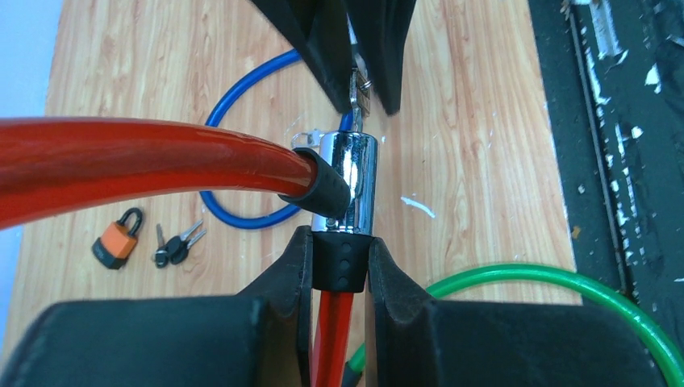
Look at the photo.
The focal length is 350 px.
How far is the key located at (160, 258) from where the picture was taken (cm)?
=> ~39.0 centimetres.
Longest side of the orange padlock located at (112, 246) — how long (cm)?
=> ~7.0 centimetres.
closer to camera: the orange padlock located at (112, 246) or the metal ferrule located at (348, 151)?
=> The metal ferrule.
